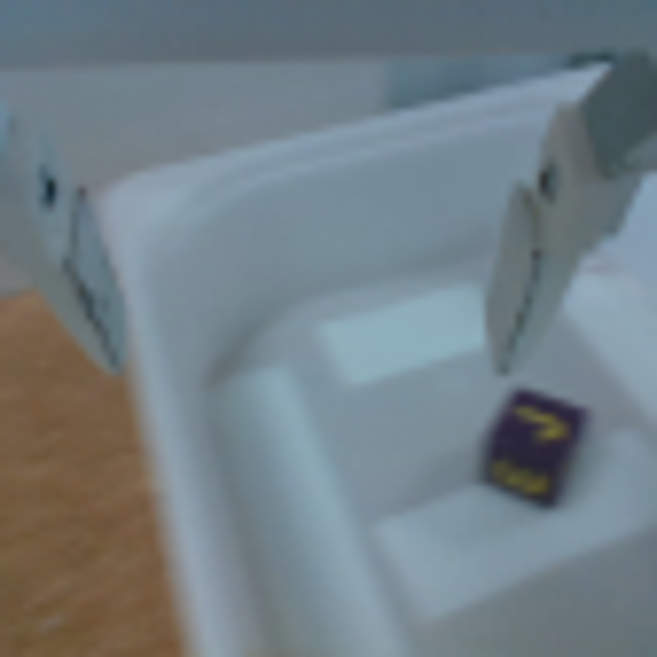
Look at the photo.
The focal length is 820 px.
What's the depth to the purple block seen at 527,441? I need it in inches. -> 13.7
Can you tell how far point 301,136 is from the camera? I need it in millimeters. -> 414
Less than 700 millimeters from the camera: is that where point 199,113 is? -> yes
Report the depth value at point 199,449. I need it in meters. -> 0.325
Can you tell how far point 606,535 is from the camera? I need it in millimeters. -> 355
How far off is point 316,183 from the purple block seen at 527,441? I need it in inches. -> 6.5
